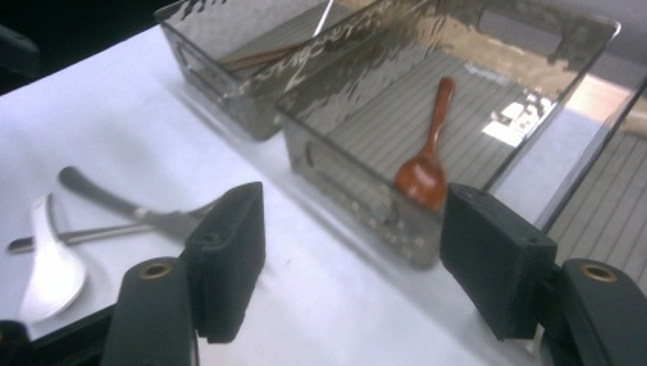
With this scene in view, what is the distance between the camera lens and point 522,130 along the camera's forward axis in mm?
313

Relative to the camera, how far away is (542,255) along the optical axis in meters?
0.07

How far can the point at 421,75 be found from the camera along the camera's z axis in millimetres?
367

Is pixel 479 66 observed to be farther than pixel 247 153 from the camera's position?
Yes

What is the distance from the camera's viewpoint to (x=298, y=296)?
0.782 feet

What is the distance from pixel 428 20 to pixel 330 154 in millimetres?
217

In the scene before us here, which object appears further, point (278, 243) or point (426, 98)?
point (426, 98)

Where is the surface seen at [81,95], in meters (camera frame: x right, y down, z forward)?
(-0.280, -0.103, 0.382)

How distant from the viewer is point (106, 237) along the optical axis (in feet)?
0.90

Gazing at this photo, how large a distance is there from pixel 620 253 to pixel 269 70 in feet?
0.99

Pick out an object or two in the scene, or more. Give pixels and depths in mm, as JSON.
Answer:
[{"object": "brown wooden spoon", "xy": [426, 173], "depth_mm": 271}]

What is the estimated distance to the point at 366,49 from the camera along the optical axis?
29.4cm

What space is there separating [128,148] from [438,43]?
358mm

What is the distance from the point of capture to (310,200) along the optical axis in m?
0.28

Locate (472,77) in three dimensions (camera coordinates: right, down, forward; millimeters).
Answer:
(163, -117, 361)

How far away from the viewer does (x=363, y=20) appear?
32.4 centimetres

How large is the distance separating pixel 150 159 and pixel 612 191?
412 mm

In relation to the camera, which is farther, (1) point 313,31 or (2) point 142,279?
(1) point 313,31
